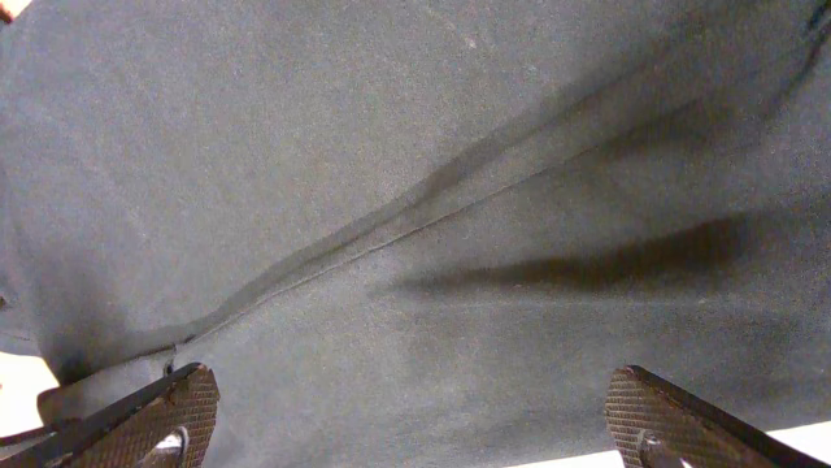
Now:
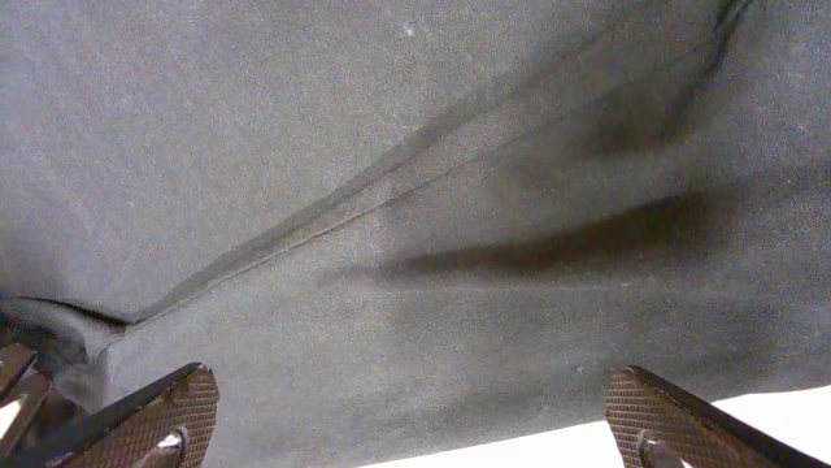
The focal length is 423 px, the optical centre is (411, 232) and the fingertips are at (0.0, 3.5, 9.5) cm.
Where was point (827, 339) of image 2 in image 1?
out of view
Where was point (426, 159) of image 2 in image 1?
[488, 172]
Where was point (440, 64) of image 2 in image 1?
[503, 75]
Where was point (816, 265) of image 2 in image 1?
out of view
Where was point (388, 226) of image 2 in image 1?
[447, 240]
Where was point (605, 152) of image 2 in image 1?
[681, 164]
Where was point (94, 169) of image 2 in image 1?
[150, 180]
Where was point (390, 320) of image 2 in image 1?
[443, 333]
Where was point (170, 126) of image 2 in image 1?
[226, 138]
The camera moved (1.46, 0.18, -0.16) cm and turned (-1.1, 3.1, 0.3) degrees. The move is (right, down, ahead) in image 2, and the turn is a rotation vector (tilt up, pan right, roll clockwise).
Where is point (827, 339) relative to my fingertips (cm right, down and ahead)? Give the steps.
Match in image 1: out of view, so can't triangulate
Depth by eye ~ 13.9 cm
Right of the camera ~ 13.8 cm
Down from the camera ~ 3.6 cm
Offset = (right, down, depth) - fingertips = (13.8, 3.6, 13.9) - (0.0, 3.5, 9.5) = (13.8, 0.1, 4.4) cm
Would the fingertips close on that exact spot? no
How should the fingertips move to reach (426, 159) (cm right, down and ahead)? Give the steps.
Match in image 1: (488, 172)
Lens distortion: small
Corrected for the turn = (488, 172) rotated by (1.1, -3.1, -0.3) degrees = (464, 164)
Shift in x = 464 - 426 = 38 px
Pixels from centre = 464 - 411 = 53 px
Depth = (focal length * move right - pixels from centre * move ahead) / shift = (423 * 1.46 - 53 * (-0.16)) / 38 = (617.58 - (-8.48)) / 38 = 626.06 / 38 = 16.5 cm
Right of the camera = (x - centre x) * depth / focal length = (426 - 411) * 16.5 / 423 = 0.6 cm
Down from the camera = (y - centre y) * depth / focal length = (159 - 232) * 16.5 / 423 = -2.8 cm
Offset = (right, down, depth) - fingertips = (0.6, -2.8, 16.5) - (0.0, 3.5, 9.5) = (0.6, -6.3, 7.0) cm
Would the fingertips close on that exact spot? no
